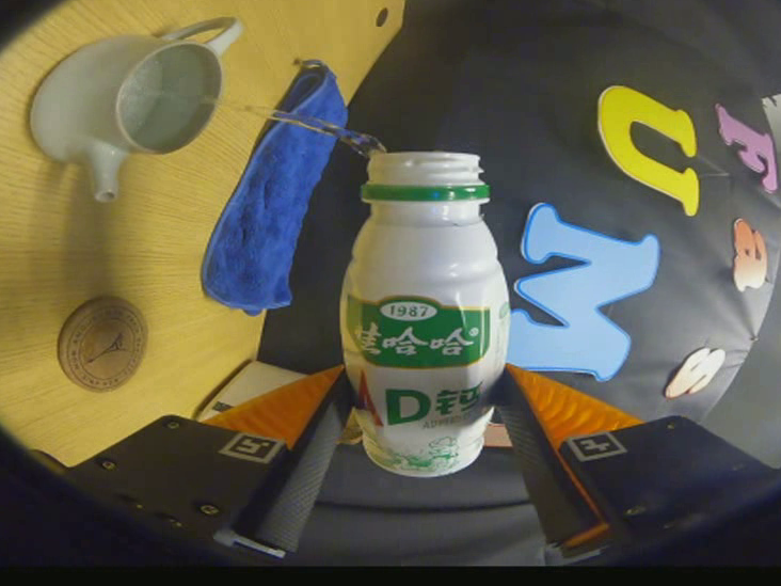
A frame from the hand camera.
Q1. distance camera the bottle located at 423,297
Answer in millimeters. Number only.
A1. 92

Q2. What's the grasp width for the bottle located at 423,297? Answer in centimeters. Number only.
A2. 5.5

